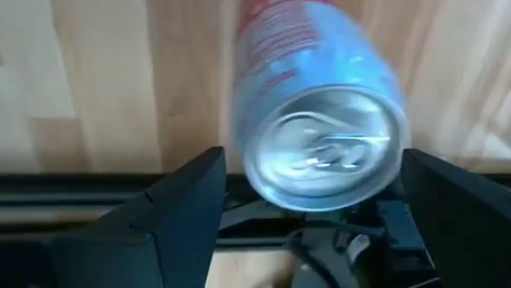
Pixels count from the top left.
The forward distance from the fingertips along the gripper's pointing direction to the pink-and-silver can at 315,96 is 10 mm.
